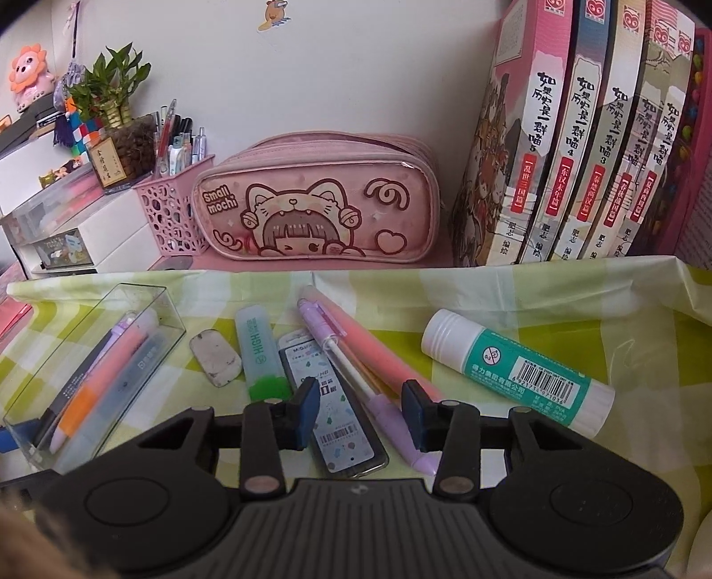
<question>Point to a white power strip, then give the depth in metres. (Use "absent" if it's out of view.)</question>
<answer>absent</answer>
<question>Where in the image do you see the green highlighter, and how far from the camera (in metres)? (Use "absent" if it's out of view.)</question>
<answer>(260, 352), 0.201 meters</answer>
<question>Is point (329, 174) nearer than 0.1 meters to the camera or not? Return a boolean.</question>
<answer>False</answer>
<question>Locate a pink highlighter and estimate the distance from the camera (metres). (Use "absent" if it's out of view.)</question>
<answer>(378, 352), 0.189 meters</answer>
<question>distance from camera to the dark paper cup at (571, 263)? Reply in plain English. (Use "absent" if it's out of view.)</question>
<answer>absent</answer>
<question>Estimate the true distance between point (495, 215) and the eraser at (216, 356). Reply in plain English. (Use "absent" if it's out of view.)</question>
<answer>I'd say 0.193 meters.</answer>
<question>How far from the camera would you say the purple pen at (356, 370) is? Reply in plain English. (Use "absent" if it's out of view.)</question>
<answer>Its depth is about 0.184 meters.</answer>
